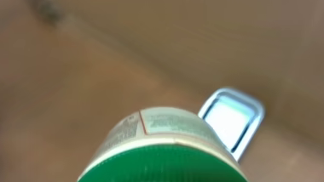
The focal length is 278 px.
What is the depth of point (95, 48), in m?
0.664
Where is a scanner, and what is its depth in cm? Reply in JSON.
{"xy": [232, 119], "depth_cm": 42.8}
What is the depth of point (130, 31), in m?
0.619
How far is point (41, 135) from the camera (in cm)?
55.2
